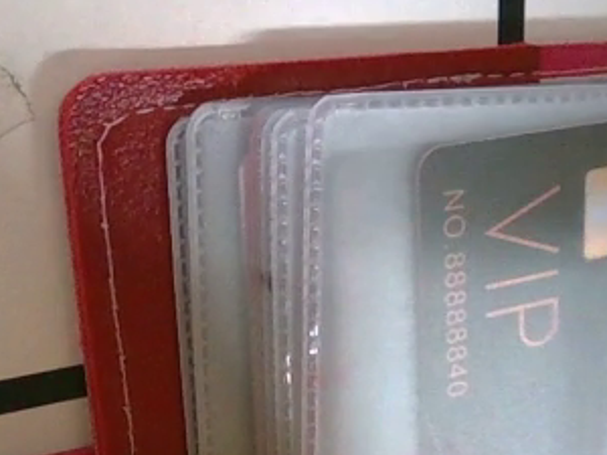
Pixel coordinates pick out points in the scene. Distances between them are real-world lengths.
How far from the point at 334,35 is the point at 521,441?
0.180ft

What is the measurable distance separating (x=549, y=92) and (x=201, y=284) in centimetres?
4.5

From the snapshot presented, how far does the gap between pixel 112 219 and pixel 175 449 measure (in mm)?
27

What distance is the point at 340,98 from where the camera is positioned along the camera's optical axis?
82 millimetres

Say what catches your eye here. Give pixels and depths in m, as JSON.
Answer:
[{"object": "red stitched card holder", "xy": [92, 280], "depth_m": 0.082}]

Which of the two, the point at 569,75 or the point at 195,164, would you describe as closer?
the point at 195,164

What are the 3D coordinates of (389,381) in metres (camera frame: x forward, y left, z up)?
(0.091, -0.010, -0.017)

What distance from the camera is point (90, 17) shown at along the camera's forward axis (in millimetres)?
80

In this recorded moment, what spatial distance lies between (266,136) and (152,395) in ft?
0.101

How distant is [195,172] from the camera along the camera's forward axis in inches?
3.20

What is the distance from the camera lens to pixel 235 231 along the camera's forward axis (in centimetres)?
8.4

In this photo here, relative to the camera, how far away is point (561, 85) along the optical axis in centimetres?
9.3

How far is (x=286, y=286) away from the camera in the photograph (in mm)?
84

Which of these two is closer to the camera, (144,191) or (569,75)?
(144,191)

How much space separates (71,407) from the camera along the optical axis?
0.288ft

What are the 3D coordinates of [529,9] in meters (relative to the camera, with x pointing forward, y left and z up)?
(0.101, -0.028, 0.027)

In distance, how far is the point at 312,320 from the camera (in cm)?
8.5
